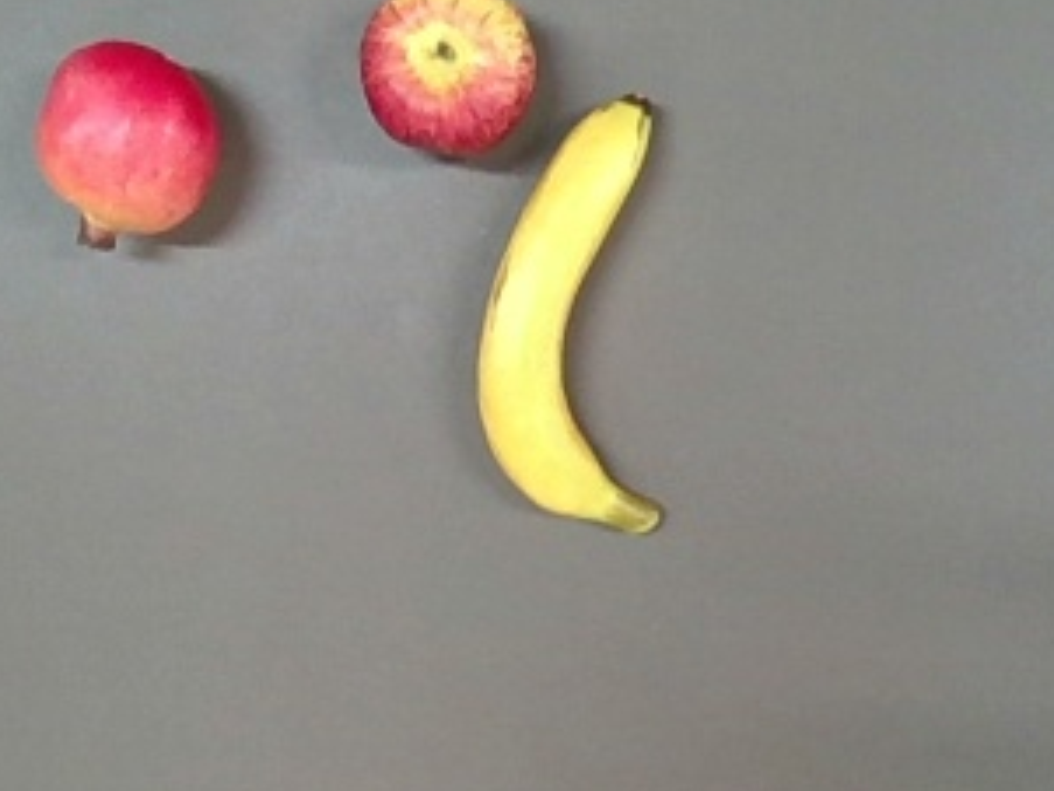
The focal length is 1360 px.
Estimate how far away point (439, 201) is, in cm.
62.4
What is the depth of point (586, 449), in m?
0.618
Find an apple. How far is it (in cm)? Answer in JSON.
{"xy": [446, 61], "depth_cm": 55.1}
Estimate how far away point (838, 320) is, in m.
0.621
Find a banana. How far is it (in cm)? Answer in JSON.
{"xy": [541, 446], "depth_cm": 60.7}
